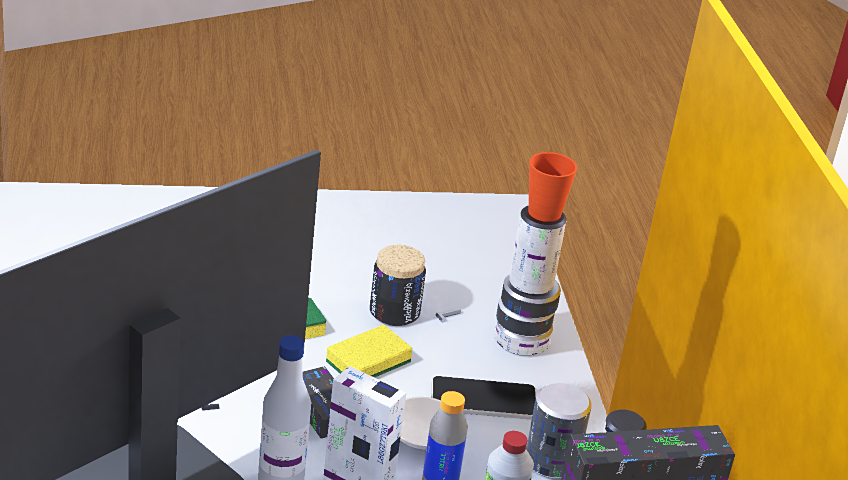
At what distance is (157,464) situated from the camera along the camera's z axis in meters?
1.903

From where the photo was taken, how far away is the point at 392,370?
7.294 ft

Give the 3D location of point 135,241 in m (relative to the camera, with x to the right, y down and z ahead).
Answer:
(-0.324, 0.002, 1.731)

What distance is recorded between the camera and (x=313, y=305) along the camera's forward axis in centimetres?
228.5

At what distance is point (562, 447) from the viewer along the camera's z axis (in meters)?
2.032

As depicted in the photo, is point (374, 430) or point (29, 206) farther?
point (29, 206)

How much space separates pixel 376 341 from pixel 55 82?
8.433 ft

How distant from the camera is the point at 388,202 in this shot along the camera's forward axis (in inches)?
102.60

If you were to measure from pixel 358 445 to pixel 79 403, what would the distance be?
35.6cm

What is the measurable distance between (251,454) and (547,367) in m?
0.480

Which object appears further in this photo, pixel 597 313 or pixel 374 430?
pixel 597 313

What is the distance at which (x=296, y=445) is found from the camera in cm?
192.8

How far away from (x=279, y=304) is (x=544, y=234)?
1.366ft

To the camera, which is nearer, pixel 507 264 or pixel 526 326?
pixel 526 326

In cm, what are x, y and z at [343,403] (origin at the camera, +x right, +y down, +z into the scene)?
(-10.0, 20.3, 191.7)

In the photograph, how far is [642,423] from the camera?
1971mm

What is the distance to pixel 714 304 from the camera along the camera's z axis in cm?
244.5

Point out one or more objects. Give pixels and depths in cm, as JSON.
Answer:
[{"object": "bottle", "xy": [285, 417], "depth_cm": 189.7}, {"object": "can", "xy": [536, 254], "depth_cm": 219.3}]
